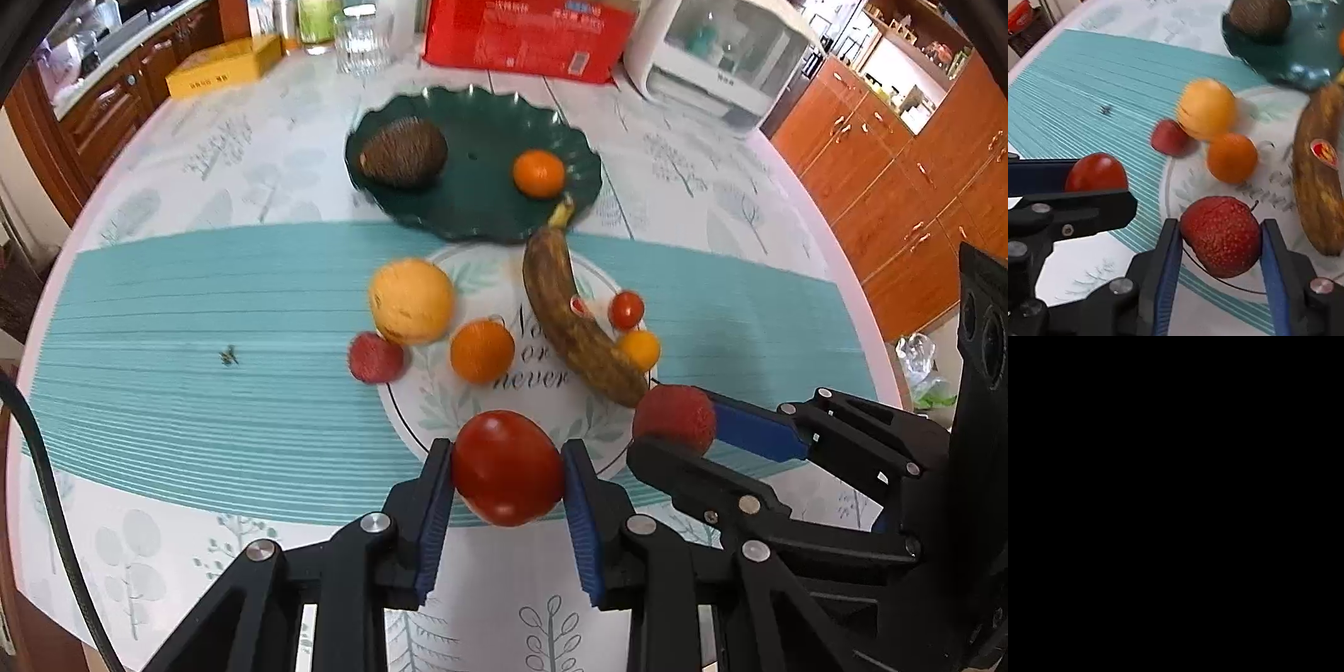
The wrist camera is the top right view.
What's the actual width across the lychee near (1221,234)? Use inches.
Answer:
about 1.0 in
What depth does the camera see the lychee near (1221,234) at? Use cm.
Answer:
about 10.4 cm
